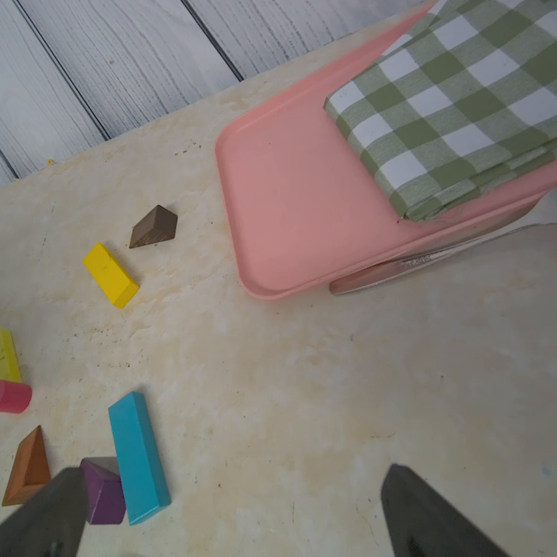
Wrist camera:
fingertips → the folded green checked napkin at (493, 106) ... 0.287 m
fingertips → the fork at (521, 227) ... 0.230 m
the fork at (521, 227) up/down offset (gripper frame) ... 0.035 m up
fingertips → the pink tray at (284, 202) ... 0.242 m
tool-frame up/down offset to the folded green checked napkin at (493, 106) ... 0.101 m up
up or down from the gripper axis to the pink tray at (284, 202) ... up
